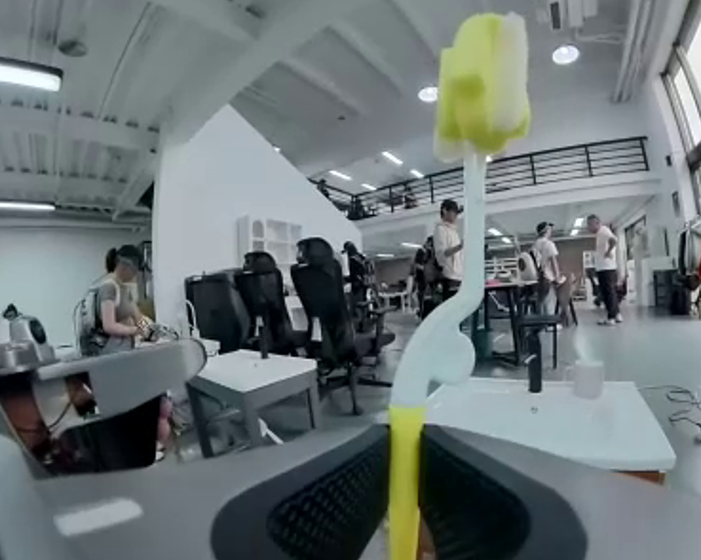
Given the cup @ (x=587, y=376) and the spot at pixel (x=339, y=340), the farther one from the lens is the spot at pixel (x=339, y=340).
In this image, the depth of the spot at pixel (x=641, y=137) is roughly 3.6 metres.
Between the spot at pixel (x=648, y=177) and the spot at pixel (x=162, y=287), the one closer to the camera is the spot at pixel (x=162, y=287).
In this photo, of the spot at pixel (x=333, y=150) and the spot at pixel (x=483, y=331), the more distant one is the spot at pixel (x=333, y=150).
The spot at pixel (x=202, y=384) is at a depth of 1.3 metres.
